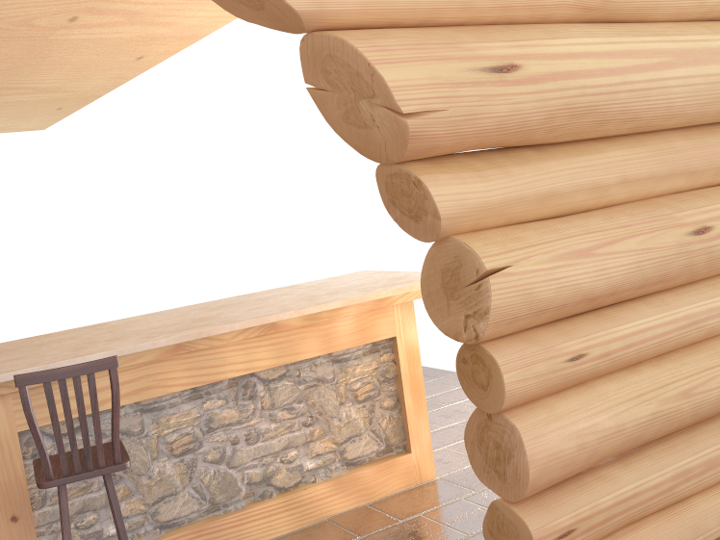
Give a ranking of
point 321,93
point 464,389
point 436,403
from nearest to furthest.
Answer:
1. point 321,93
2. point 464,389
3. point 436,403

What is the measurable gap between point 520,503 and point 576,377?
1.94 feet

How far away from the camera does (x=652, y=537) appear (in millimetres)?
3888

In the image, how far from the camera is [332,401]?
16.4 ft

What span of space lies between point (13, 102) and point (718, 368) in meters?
6.35

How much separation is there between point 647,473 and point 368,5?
8.00ft

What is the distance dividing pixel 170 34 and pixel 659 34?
3185 mm

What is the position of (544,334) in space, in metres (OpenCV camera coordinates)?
(0.79, 0.28, 3.65)

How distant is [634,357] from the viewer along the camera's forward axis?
389 centimetres

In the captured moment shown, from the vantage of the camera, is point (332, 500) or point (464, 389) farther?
point (332, 500)

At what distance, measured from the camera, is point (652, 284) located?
13.0 ft

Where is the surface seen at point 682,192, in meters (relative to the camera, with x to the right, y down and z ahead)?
(1.61, -0.38, 4.26)

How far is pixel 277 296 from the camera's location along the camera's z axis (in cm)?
539

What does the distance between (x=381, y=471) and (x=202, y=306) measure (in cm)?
152

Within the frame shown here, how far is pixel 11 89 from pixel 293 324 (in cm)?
376

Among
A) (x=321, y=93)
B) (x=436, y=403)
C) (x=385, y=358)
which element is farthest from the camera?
(x=436, y=403)

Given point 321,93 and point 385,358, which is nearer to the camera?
point 321,93

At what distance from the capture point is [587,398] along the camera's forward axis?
3.74 meters

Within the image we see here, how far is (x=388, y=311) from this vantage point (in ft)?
17.0

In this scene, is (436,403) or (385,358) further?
(436,403)

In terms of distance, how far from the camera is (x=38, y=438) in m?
3.47

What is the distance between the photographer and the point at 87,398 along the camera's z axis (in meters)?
4.21

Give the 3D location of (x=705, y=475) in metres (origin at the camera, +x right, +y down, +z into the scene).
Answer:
(1.68, 1.00, 4.14)
